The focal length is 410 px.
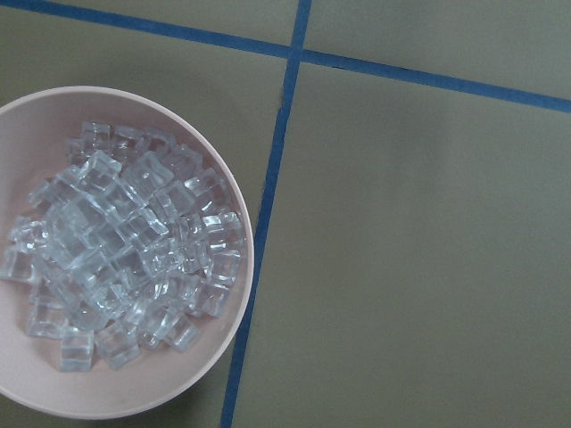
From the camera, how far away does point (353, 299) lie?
344mm

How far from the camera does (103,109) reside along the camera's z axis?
0.266 metres

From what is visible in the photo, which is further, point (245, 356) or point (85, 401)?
point (245, 356)

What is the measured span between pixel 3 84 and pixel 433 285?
0.391 meters

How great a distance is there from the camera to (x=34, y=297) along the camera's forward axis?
0.297 meters

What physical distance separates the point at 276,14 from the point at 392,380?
0.317 metres

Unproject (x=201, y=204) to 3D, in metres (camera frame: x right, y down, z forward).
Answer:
(-0.059, -0.006, 0.287)

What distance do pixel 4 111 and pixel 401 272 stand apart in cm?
30.1

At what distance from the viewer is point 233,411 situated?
349mm

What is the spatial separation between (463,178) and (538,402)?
0.202m

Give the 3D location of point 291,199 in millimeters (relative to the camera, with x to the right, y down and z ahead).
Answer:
(4, -11, 340)

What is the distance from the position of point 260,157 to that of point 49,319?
0.647 ft

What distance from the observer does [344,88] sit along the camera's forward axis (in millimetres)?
336

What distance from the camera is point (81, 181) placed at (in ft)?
0.940

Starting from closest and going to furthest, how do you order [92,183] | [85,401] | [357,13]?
[85,401]
[92,183]
[357,13]

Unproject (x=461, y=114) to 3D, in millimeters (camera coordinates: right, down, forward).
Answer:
(143, -80, 337)

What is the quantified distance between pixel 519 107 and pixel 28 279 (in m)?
0.401

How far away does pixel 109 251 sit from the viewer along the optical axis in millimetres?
284

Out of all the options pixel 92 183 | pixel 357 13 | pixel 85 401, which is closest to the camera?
pixel 85 401

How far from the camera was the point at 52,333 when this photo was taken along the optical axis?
11.58 inches

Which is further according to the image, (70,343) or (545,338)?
(545,338)

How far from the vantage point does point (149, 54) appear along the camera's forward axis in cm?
33.4
